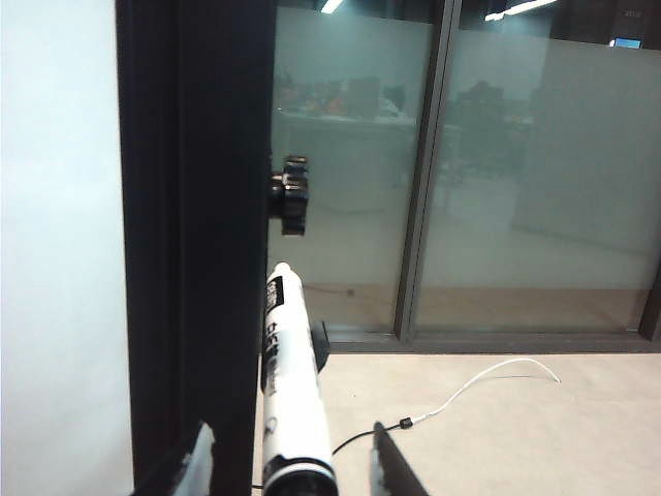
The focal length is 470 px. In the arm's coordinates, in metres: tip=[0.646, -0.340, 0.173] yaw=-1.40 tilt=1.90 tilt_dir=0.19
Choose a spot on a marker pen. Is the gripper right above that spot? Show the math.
Marker pen: at (291, 388)
Spot straight below the gripper: (291, 445)
Offset right in the image ≈ -0.003 m
Offset up in the image ≈ 0.021 m
Image right, in the arm's axes = (cos(yaw), sin(yaw)) = (cos(-1.40), sin(-1.40)) = (0.170, -0.985)
Image up, in the arm's axes = (-sin(yaw), cos(yaw)) = (0.985, 0.170)
Move = offset right · image right + offset up · image up = -0.003 · (0.170, -0.985) + 0.021 · (0.985, 0.170) = (0.020, 0.007) m
Target = tip + move = (0.646, -0.340) + (0.020, 0.007) = (0.666, -0.333) m
Length of the move = √(0.020² + 0.007²) = 0.021 m
Lined up (within 0.02 m)? 0.021 ≥ 0.02, so no
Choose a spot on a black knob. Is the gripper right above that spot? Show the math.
Black knob: at (291, 193)
Spot straight below the gripper: (291, 445)
Offset right in the image ≈ -0.007 m
Offset up in the image ≈ 0.038 m
Image right, in the arm's axes = (cos(yaw), sin(yaw)) = (cos(-1.40), sin(-1.40)) = (0.170, -0.985)
Image up, in the arm's axes = (-sin(yaw), cos(yaw)) = (0.985, 0.170)
Move = offset right · image right + offset up · image up = -0.007 · (0.170, -0.985) + 0.038 · (0.985, 0.170) = (0.036, 0.013) m
Target = tip + move = (0.646, -0.340) + (0.036, 0.013) = (0.682, -0.327) m
Length of the move = √(0.036² + 0.013²) = 0.038 m
Lined up (within 0.02 m)? 0.038 ≥ 0.02, so no
